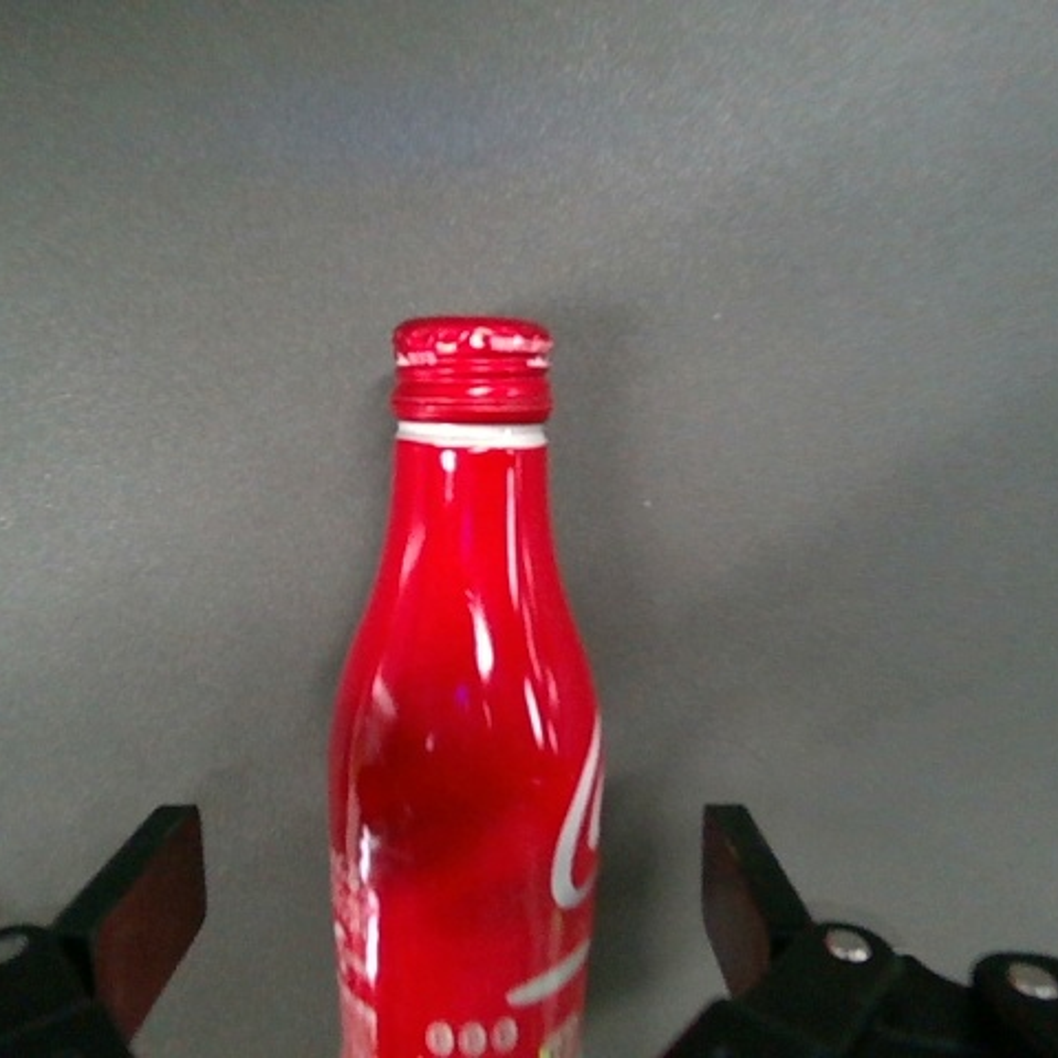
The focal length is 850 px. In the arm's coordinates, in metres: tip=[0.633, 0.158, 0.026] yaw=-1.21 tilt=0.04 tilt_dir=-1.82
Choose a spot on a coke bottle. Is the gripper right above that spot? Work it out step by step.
Coke bottle: at (468, 752)
Where the gripper would land: (444, 821)
Offset right in the picture ≈ 0.005 m
Offset up in the picture ≈ 0.018 m
Picture right, in the arm's axes = (cos(yaw), sin(yaw)) = (cos(-1.21), sin(-1.21)) = (0.353, -0.936)
Picture up, in the arm's axes = (-sin(yaw), cos(yaw)) = (0.936, 0.353)
Move = offset right × picture right + offset up × picture up = 0.005 × (0.353, -0.936) + 0.018 × (0.936, 0.353) = (0.019, 0.002) m
Goal = tip + move = (0.633, 0.158) + (0.019, 0.002) = (0.652, 0.160) m
Distance to move = √(0.019² + 0.002²) = 0.019 m
Lined up (within 0.02 m)? 0.019 < 0.02, so yes
